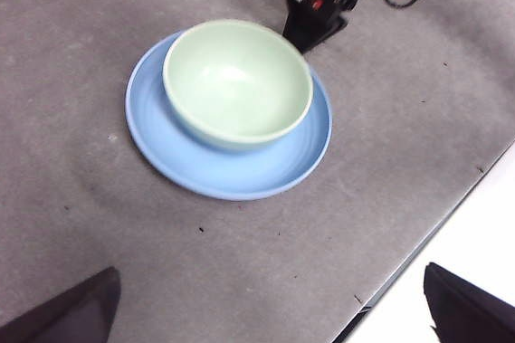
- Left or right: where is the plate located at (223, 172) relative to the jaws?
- It's left for the plate located at (223, 172).
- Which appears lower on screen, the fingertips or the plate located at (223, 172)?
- In the picture, the fingertips appear lower than the plate located at (223, 172).
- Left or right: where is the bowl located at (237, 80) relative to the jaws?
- It's left for the bowl located at (237, 80).
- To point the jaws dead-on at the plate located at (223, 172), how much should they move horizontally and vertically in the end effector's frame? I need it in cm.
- Go 5.1 centimeters left and 6.5 centimeters down.
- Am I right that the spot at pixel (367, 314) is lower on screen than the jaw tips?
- Yes.
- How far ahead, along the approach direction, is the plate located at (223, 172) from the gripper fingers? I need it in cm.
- 27.5 centimeters along the approach axis.
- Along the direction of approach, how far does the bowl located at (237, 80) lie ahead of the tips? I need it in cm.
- Roughly 35.3 centimeters ahead of the tips.
